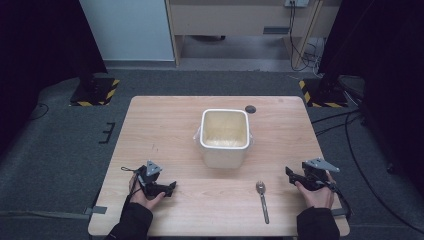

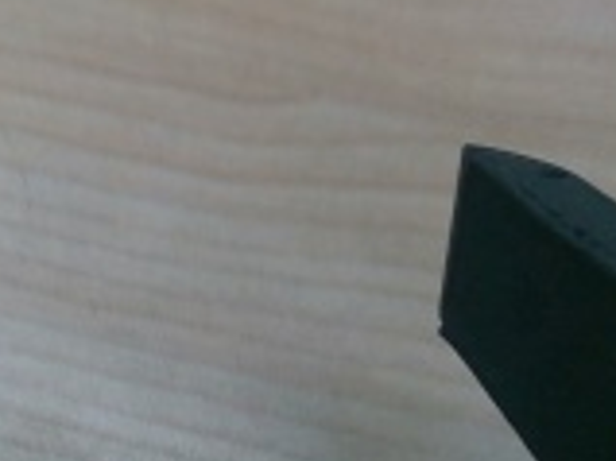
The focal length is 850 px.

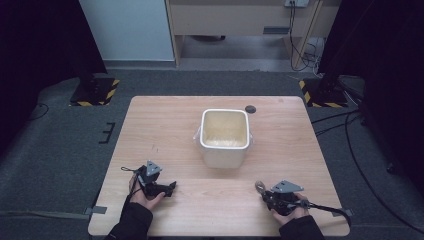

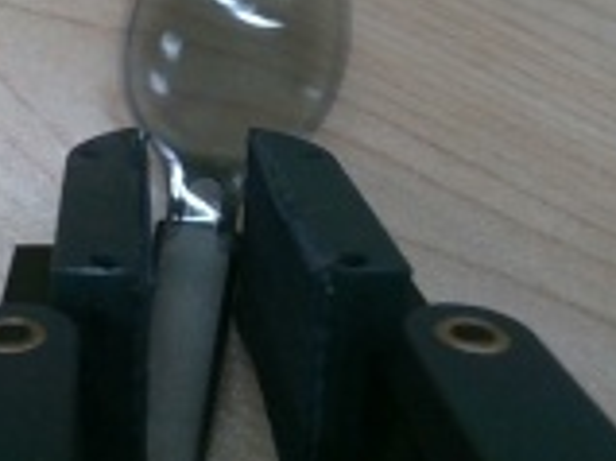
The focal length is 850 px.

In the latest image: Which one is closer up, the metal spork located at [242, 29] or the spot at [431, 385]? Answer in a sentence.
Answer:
Looking at the metal spork located at [242, 29] and the spot at [431, 385], the camera sits closer to the spot at [431, 385].
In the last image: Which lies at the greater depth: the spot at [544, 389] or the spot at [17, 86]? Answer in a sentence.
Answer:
Given the spot at [544, 389] and the spot at [17, 86], the farther one from the lens is the spot at [17, 86].
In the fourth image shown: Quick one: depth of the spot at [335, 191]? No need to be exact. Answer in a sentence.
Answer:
Relative to the camera, the spot at [335, 191] sits at a depth of 3 in.
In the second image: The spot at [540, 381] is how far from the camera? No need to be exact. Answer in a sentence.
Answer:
Along the camera's viewing axis, the spot at [540, 381] is 4 in out.
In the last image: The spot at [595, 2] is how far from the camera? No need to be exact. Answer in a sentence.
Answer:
The camera is separated from the spot at [595, 2] by 6 in.
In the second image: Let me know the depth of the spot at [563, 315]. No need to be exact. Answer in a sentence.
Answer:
In camera coordinates, the spot at [563, 315] has a depth of 3 in.
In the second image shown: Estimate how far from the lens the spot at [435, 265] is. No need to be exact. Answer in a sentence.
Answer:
The distance from the camera to the spot at [435, 265] is 6 in.
